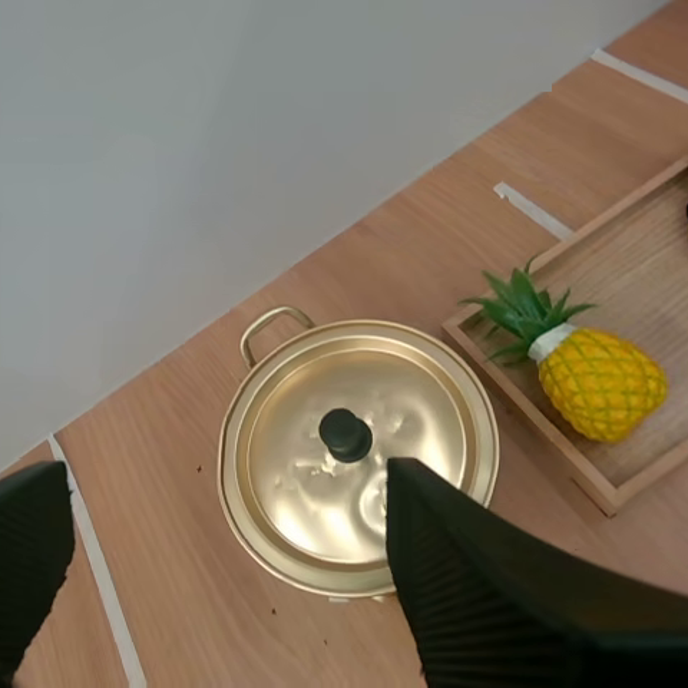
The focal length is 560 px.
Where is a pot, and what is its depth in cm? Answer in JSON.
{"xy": [356, 453], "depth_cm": 32.1}
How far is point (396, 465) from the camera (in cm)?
11.2
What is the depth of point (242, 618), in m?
0.37
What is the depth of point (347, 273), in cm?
48.4
